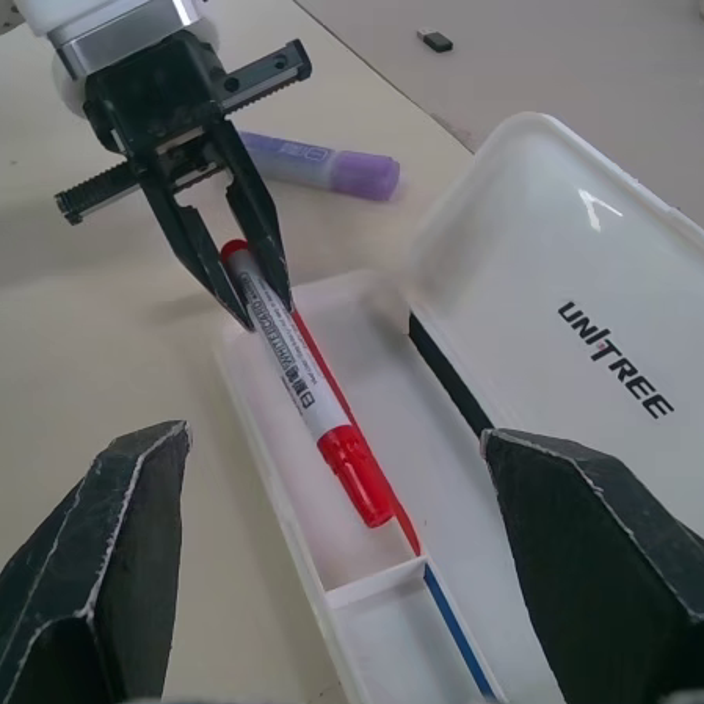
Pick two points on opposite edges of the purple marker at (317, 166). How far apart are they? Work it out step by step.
Real size ≈ 2.3 cm
Edges: (314, 186), (321, 146)
Apparent size = √((321 − 314)² + (186 − 146)²) = 41 px
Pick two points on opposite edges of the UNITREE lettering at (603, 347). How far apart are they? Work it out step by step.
Real size ≈ 5.1 cm
Edges: (566, 303), (660, 416)
Apparent size = √((660 − 566)² + (416 − 303)²) = 147 px
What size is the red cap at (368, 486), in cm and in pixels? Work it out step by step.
Real size ≈ 3.3 cm
Edges: (333, 430), (389, 519)
Apparent size = √((389 − 333)² + (519 − 430)²) = 105 px
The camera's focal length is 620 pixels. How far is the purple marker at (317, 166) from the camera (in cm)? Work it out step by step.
Depth = focal length × real size / apparent size = 620 × 2.3 / 41 = 34.8 cm
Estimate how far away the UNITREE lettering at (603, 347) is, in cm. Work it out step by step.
Depth = focal length × real size / apparent size = 620 × 5.1 / 147 = 21.5 cm
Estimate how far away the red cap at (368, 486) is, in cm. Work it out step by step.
Depth = focal length × real size / apparent size = 620 × 3.3 / 105 = 19.5 cm
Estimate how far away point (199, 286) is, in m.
0.30
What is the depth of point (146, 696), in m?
0.07
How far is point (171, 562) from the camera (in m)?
0.09
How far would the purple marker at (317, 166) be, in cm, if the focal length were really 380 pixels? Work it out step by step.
Depth = focal length × real size / apparent size = 380 × 2.3 / 41 = 21.3 cm
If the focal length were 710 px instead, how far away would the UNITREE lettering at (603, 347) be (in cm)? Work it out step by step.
Depth = focal length × real size / apparent size = 710 × 5.1 / 147 = 24.6 cm
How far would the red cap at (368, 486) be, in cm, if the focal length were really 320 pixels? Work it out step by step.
Depth = focal length × real size / apparent size = 320 × 3.3 / 105 = 10.1 cm
